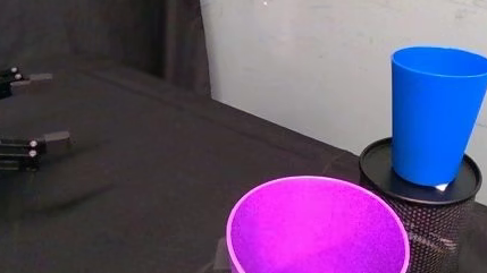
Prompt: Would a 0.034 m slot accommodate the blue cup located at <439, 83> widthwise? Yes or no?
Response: No

